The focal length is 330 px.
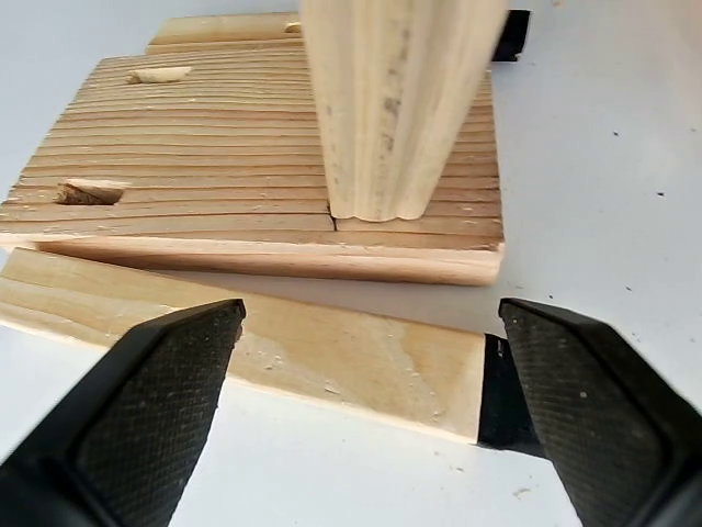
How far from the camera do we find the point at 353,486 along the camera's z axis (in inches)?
4.50

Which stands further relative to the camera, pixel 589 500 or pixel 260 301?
pixel 260 301

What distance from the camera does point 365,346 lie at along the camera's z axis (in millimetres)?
117

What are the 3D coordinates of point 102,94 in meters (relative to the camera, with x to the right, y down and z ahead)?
(-0.150, -0.110, 0.192)

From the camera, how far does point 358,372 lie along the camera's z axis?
0.11 metres

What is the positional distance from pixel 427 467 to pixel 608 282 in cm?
10.4

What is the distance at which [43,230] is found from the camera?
149 millimetres

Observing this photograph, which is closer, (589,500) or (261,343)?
(589,500)

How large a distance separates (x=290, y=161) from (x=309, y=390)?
0.10 m

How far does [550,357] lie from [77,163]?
0.22 m

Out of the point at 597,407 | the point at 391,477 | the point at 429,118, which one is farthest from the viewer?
the point at 391,477

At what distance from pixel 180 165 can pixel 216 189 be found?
0.03 metres

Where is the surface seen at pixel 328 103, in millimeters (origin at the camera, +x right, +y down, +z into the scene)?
(-8, -45, 83)

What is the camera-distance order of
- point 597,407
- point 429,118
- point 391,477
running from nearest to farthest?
point 597,407, point 429,118, point 391,477

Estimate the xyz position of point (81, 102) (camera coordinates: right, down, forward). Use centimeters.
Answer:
(-16.2, -10.6, 19.1)

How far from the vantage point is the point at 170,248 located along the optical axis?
0.14m

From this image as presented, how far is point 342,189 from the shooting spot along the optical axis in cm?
11.4

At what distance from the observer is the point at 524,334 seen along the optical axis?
8.4 cm

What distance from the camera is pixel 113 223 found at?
5.78 inches

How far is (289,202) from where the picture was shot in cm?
14.3

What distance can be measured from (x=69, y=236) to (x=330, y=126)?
135 millimetres

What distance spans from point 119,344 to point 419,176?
0.09m

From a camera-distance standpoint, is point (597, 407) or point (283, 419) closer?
point (597, 407)
